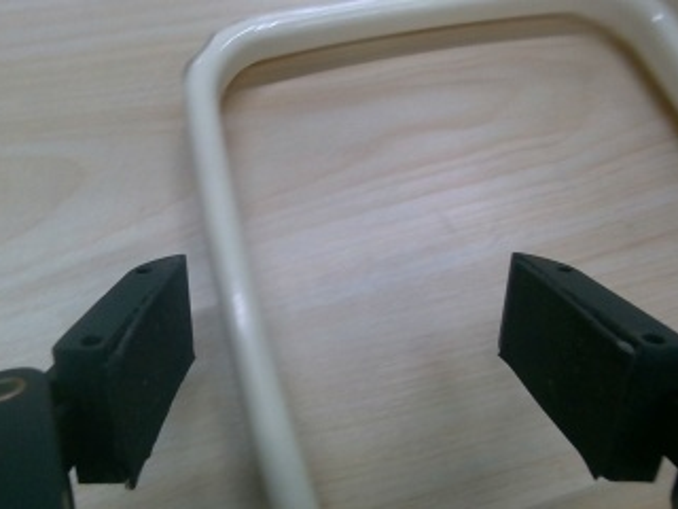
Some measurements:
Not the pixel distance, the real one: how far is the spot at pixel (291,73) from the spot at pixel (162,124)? 44 mm
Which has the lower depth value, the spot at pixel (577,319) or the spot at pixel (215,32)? the spot at pixel (577,319)
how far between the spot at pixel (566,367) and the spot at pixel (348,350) 52 mm
